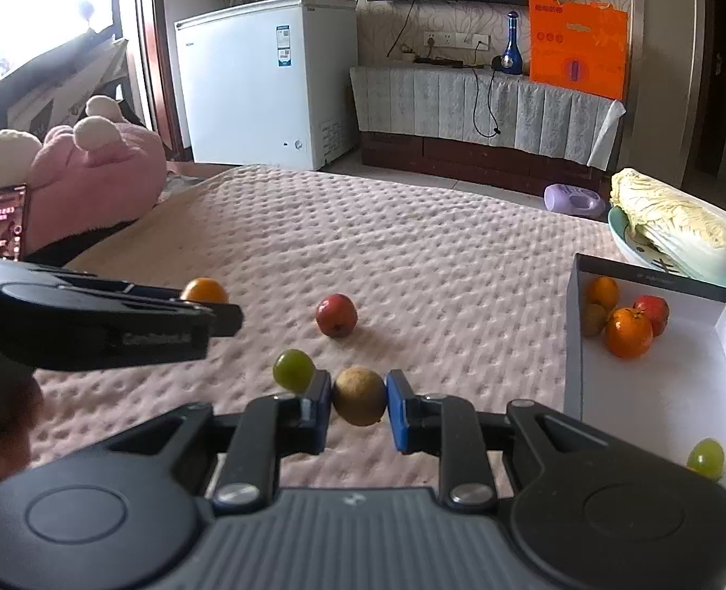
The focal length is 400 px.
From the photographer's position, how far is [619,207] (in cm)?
40.8

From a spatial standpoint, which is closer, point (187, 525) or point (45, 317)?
point (187, 525)

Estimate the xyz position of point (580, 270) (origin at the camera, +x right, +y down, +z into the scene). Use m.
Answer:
(0.189, -0.020, 0.309)

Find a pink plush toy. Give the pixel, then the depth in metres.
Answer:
(92, 177), 0.389 metres

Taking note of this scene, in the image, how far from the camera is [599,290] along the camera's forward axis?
11.46 inches

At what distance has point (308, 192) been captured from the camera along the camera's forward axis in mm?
527

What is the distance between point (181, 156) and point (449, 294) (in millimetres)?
2321

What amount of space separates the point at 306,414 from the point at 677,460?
0.817 feet

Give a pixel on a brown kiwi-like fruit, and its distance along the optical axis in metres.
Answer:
(359, 396), 0.131 metres

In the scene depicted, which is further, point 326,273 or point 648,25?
point 648,25

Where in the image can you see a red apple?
(337, 314)

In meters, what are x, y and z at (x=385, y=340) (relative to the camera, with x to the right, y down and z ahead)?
(0.017, 0.034, 0.298)

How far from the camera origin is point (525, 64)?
157.2 centimetres

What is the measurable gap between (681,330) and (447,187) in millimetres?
1557

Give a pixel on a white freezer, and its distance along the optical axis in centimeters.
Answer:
(264, 80), 164.3 centimeters

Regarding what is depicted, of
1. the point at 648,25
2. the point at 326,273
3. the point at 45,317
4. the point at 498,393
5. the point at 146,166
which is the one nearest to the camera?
the point at 45,317

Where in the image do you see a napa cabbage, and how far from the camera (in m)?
(683, 225), 0.315 m

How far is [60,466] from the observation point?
5.1 centimetres

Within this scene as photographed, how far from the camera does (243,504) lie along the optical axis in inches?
2.11

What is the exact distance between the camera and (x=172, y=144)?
6.865ft

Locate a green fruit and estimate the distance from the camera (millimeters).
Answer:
(292, 369), 251 millimeters

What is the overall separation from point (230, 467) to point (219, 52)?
2.11m

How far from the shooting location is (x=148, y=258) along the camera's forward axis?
15.75 inches
